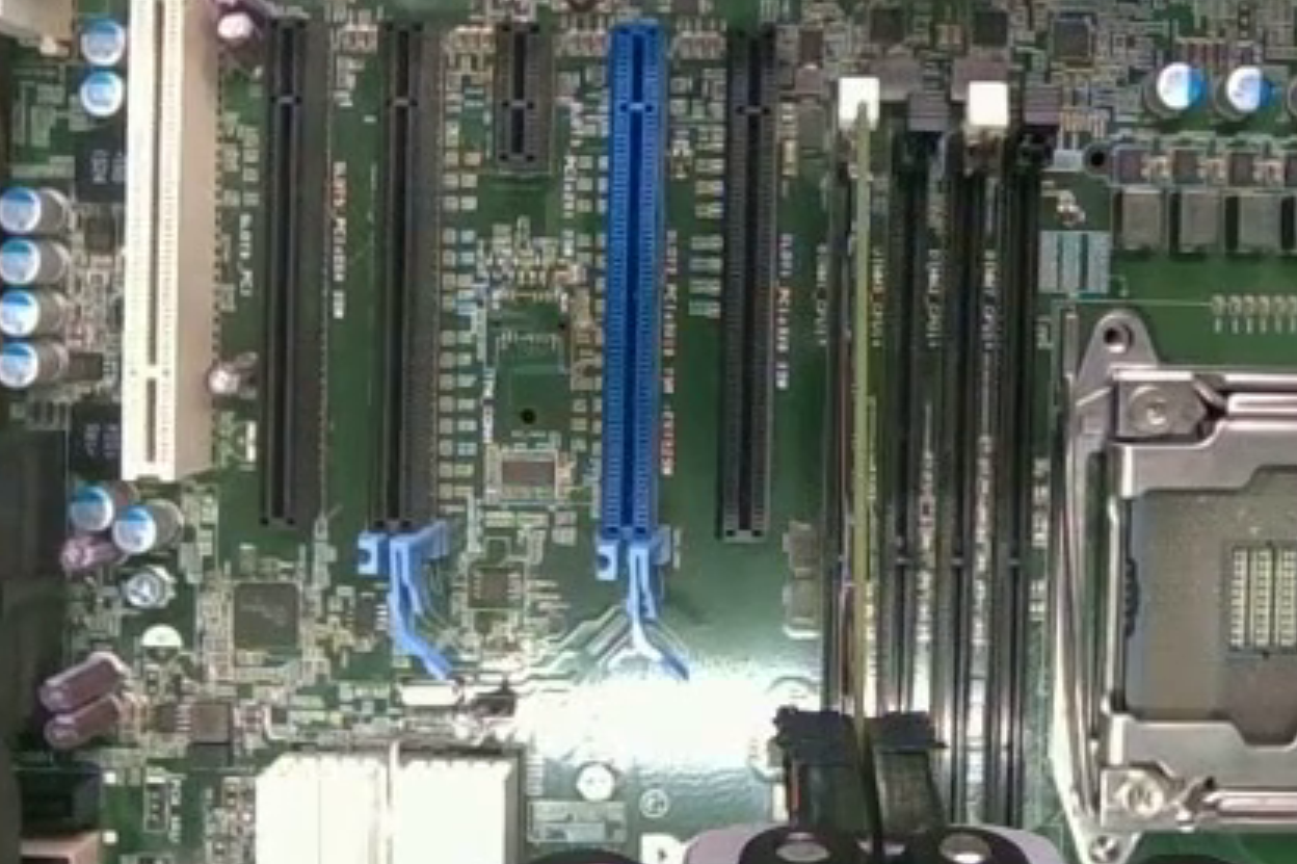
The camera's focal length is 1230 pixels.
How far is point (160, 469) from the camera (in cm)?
21.0
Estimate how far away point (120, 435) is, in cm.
22.0
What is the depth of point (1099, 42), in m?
0.225
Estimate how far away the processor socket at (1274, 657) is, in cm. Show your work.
Actual size ≈ 8.2 cm
Opposite edges: (1273, 823), (1278, 374)
Size in pixels = √((1278 − 1273)² + (823 − 374)²) = 449 px
Distance = focal length × actual size ÷ size in pixels = 1230 × 8.2 ÷ 449 = 22.5 cm
